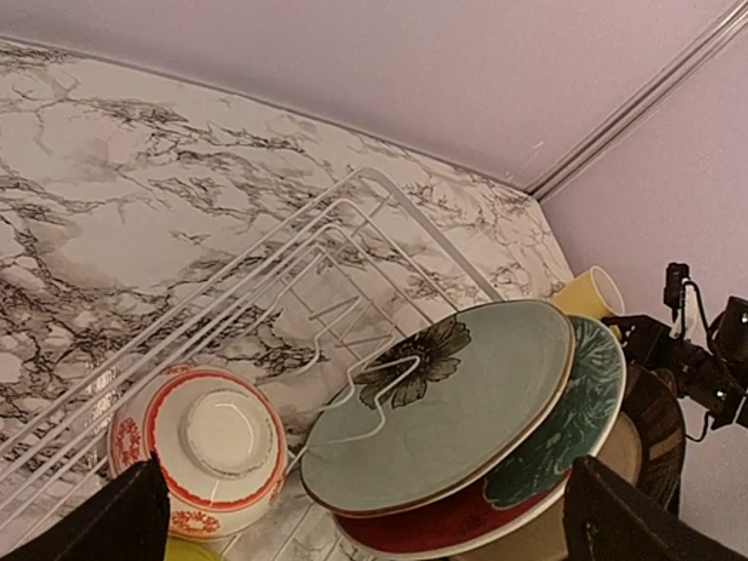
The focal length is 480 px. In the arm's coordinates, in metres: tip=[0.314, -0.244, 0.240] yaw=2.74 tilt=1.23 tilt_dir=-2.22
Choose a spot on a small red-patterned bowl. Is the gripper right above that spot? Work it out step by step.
Small red-patterned bowl: pixel (213, 431)
Where the gripper would land: (148, 540)
Offset right in the image ≈ 0.009 m
Offset up in the image ≈ 0.056 m
Image right, in the arm's axes = (cos(yaw), sin(yaw)) = (cos(2.74), sin(2.74)) = (-0.920, 0.391)
Image up, in the arm's axes = (-sin(yaw), cos(yaw)) = (-0.391, -0.920)
Move = offset right × image right + offset up × image up = 0.009 × (-0.920, 0.391) + 0.056 × (-0.391, -0.920) = (-0.030, -0.048) m
Goal = tip + move = (0.314, -0.244) + (-0.030, -0.048) = (0.284, -0.292) m
Distance to move = √((-0.030)² + (-0.048)²) = 0.057 m
Lined up (within 0.02 m)? 0.057 ≥ 0.02, so no
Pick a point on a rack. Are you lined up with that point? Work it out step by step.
Rack: pixel (330, 286)
Where the gripper would land: (148, 540)
Offset right in the image ≈ 0.124 m
Offset up in the image ≈ 0.248 m
Image right, in the arm's axes = (cos(yaw), sin(yaw)) = (cos(2.74), sin(2.74)) = (-0.920, 0.391)
Image up, in the arm's axes = (-sin(yaw), cos(yaw)) = (-0.391, -0.920)
Move = offset right × image right + offset up × image up = 0.124 × (-0.920, 0.391) + 0.248 × (-0.391, -0.920) = (-0.211, -0.180) m
Goal = tip + move = (0.314, -0.244) + (-0.211, -0.180) = (0.103, -0.424) m
Distance to move = √((-0.211)² + (-0.180)²) = 0.277 m
Lined up (within 0.02 m)? 0.277 ≥ 0.02, so no
